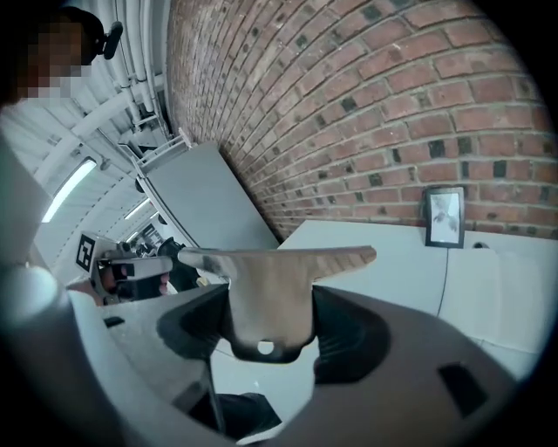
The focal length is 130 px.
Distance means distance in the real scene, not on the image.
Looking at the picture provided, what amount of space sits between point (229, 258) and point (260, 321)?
0.048m

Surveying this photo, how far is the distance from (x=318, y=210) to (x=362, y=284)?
0.407 meters

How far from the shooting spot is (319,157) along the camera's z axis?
0.441m

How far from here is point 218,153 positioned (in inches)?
32.40

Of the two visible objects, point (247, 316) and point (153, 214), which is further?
point (153, 214)

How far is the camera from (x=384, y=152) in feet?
0.900

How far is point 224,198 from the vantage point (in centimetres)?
86.8

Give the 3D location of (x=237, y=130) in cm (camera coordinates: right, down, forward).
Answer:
(-20.7, -52.6, 63.9)

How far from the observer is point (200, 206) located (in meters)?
0.786

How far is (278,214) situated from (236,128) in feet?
2.021

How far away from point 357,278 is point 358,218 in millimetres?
266

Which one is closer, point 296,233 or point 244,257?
point 244,257

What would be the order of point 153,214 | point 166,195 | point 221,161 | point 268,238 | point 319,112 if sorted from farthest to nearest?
point 153,214 → point 268,238 → point 221,161 → point 166,195 → point 319,112

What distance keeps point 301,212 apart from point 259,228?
396 mm

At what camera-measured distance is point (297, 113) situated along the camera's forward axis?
1.221ft

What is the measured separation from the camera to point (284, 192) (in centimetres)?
73.5

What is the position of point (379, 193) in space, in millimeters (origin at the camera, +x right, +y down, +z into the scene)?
(344, -99, 357)

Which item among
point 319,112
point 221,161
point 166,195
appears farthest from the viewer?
point 221,161

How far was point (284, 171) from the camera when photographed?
2.032ft

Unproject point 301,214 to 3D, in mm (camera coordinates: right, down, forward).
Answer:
(157, -55, 754)

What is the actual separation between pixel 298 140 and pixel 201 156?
675 mm

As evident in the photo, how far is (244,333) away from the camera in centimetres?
7.1

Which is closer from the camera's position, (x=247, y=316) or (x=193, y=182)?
(x=247, y=316)
